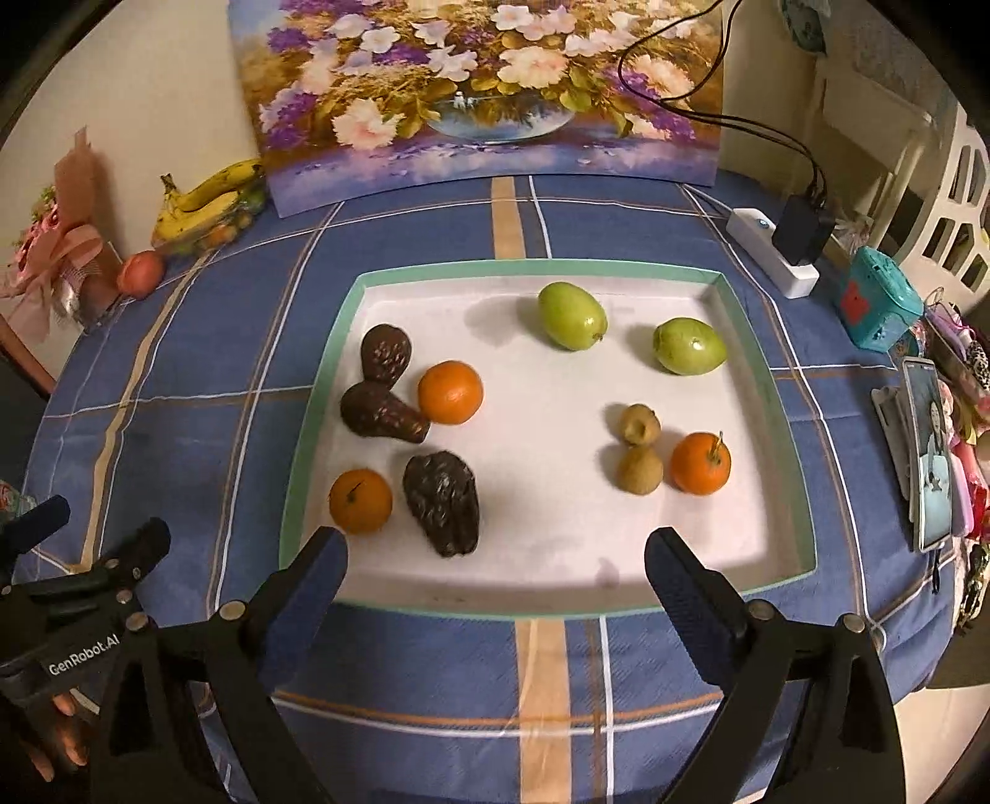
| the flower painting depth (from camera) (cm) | 31.4 |
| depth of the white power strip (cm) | 28.4 |
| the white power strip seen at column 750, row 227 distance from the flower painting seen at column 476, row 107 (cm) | 32.2 |
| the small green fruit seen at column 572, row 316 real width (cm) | 4.9 |
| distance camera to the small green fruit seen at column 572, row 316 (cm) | 22.4 |
